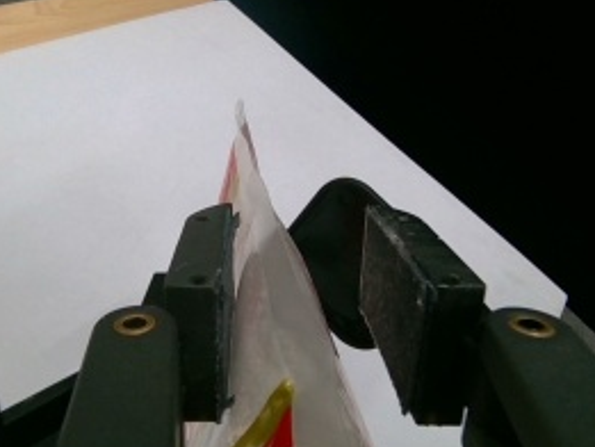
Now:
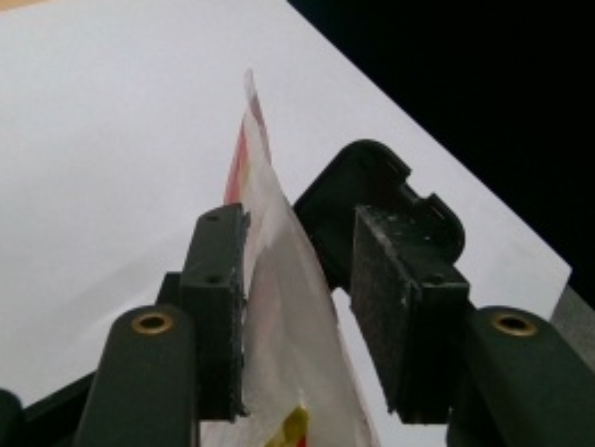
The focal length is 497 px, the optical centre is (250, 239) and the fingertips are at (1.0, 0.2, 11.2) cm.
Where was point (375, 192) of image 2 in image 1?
[353, 228]
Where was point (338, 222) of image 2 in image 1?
[320, 256]
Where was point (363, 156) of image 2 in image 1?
[343, 193]
